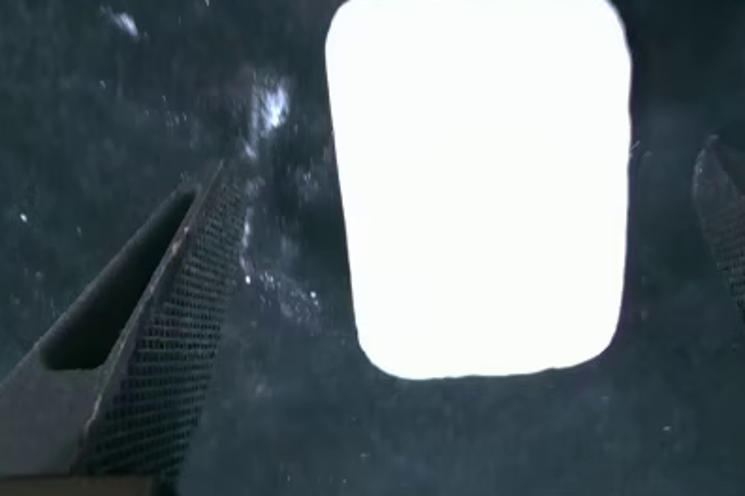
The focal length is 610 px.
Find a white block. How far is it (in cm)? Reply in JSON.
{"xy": [478, 72], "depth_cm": 11.5}
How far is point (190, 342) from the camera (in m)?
0.090
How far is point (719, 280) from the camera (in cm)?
15.5
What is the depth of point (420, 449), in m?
0.170
